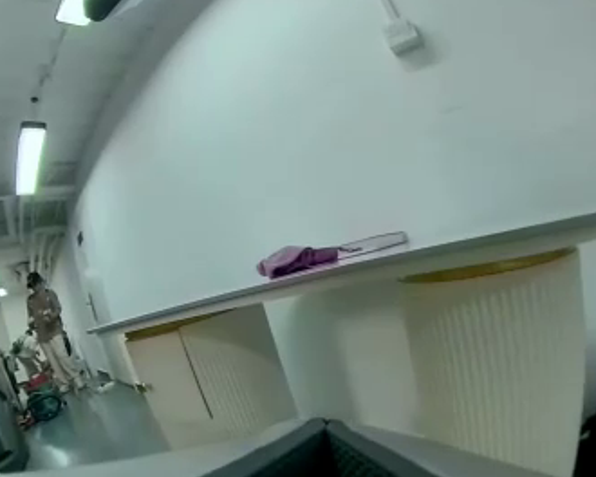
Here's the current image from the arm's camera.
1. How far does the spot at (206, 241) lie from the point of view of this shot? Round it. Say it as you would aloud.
One hundred nineteen centimetres
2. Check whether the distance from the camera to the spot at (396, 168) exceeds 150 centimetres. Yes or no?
No
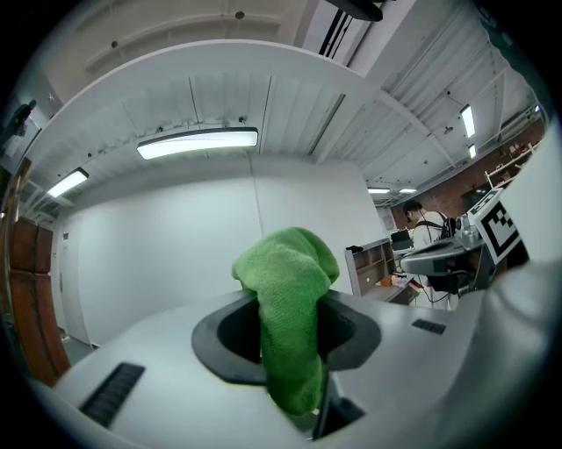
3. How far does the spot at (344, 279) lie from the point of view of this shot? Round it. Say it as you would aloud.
One hundred forty-one centimetres
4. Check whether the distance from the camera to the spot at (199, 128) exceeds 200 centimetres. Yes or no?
No
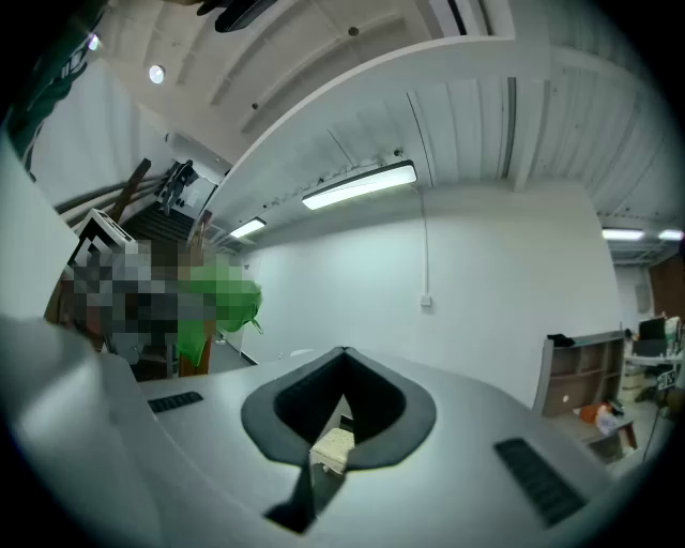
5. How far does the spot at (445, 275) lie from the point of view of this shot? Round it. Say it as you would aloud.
One hundred sixteen centimetres
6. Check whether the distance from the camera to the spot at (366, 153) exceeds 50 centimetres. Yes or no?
Yes
